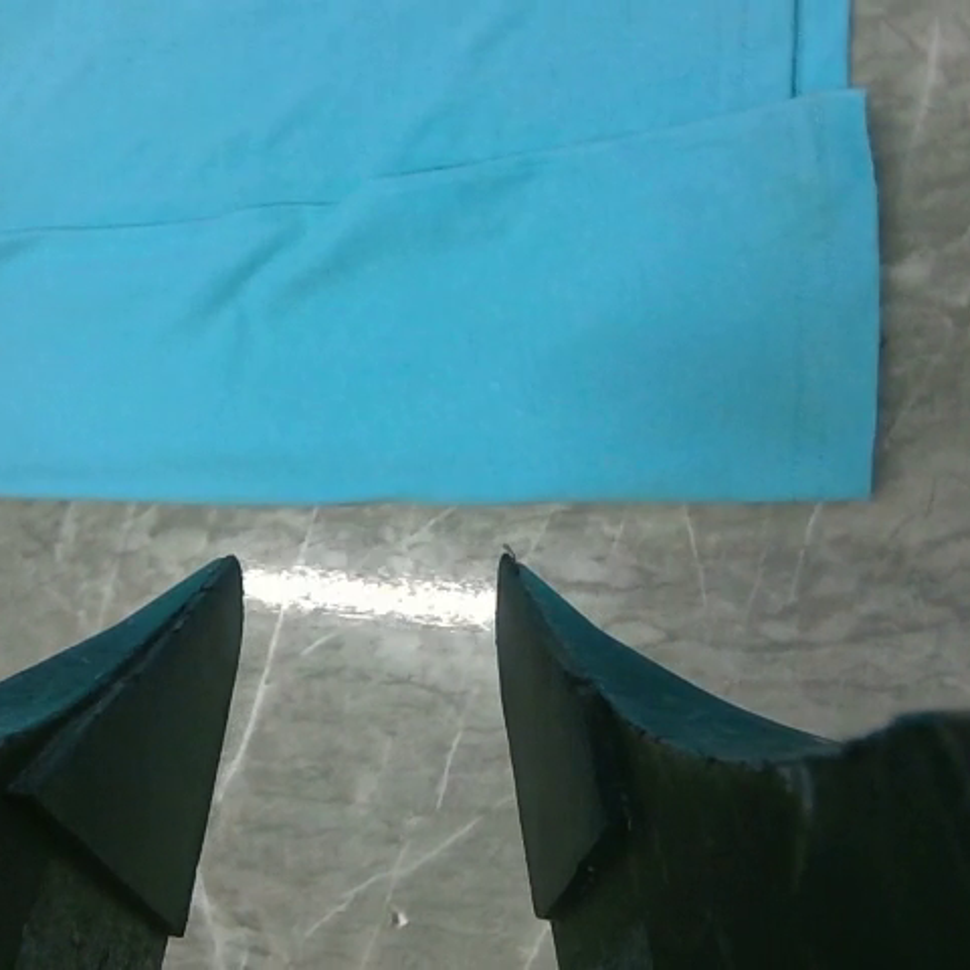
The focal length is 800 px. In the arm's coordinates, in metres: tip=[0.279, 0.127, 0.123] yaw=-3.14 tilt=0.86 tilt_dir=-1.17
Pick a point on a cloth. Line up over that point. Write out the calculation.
Cloth: at (182, 251)
Going straight down, the gripper lands at: (526, 506)
Offset right in the picture ≈ -0.127 m
Offset up in the picture ≈ 0.086 m
Picture right, in the arm's axes = (cos(yaw), sin(yaw)) = (cos(-3.14), sin(-3.14)) = (-1.000, -0.002)
Picture up, in the arm's axes = (-sin(yaw), cos(yaw)) = (0.002, -1.000)
Move = offset right · picture right + offset up · picture up = -0.127 · (-1.000, -0.002) + 0.086 · (0.002, -1.000) = (0.127, -0.086) m
Goal = tip + move = (0.279, 0.127) + (0.127, -0.086) = (0.406, 0.041) m
Length of the move = √(0.127² + (-0.086)²) = 0.153 m
Already lined up (within 0.02 m)? 0.153 ≥ 0.02, so no
